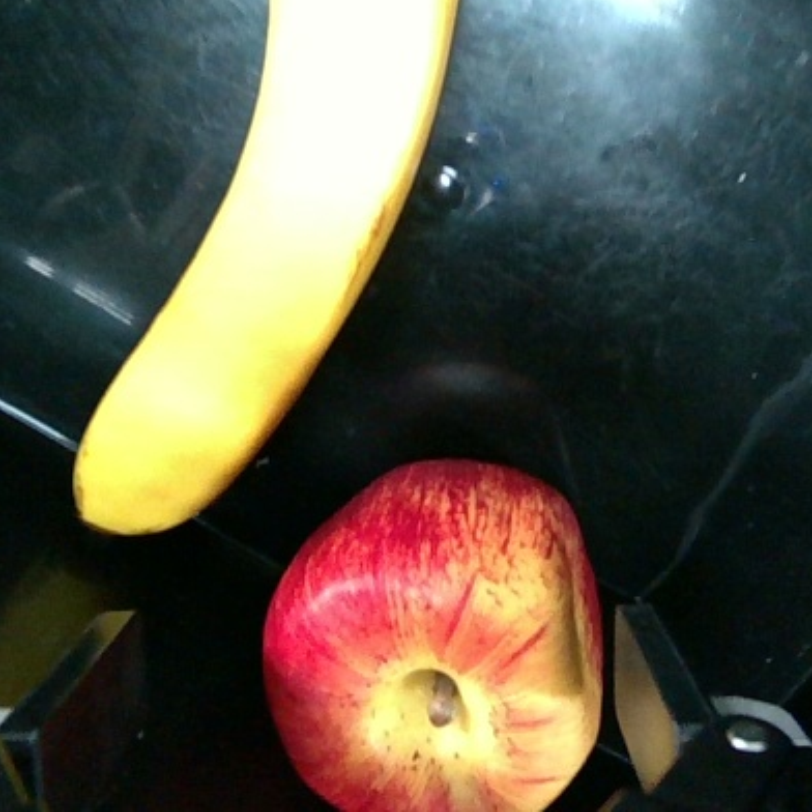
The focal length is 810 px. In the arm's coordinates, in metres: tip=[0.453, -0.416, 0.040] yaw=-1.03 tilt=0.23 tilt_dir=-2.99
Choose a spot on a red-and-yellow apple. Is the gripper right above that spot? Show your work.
Red-and-yellow apple: pixel (440, 668)
Where the gripper would land: (384, 627)
Gap right in the picture ≈ 0.013 m
Gap up in the picture ≈ 0.004 m
Picture right, in the arm's axes = (cos(yaw), sin(yaw)) = (cos(-1.03), sin(-1.03)) = (0.515, -0.857)
Picture up, in the arm's axes = (-sin(yaw), cos(yaw)) = (0.857, 0.515)
Move = gap right × picture right + gap up × picture up = 0.013 × (0.515, -0.857) + 0.004 × (0.857, 0.515) = (0.010, -0.009) m
New position = tip + move = (0.453, -0.416) + (0.010, -0.009) = (0.463, -0.425) m
Length of the move = √(0.010² + (-0.009)²) = 0.013 m
Lined up (within 0.02 m)? 0.013 < 0.02, so yes
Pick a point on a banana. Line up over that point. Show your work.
Banana: pixel (317, 152)
Where the gripper would land: (384, 627)
Gap right in the picture ≈ -0.009 m
Gap up in the picture ≈ 0.095 m
Picture right, in the arm's axes = (cos(yaw), sin(yaw)) = (cos(-1.03), sin(-1.03)) = (0.515, -0.857)
Picture up, in the arm's axes = (-sin(yaw), cos(yaw)) = (0.857, 0.515)
Move = gap right × picture right + gap up × picture up = -0.009 × (0.515, -0.857) + 0.095 × (0.857, 0.515) = (0.077, 0.057) m
New position = tip + move = (0.453, -0.416) + (0.077, 0.057) = (0.530, -0.359) m
Length of the move = √(0.077² + 0.057²) = 0.096 m
Lined up before the move (within 0.02 m)? 0.096 ≥ 0.02, so no
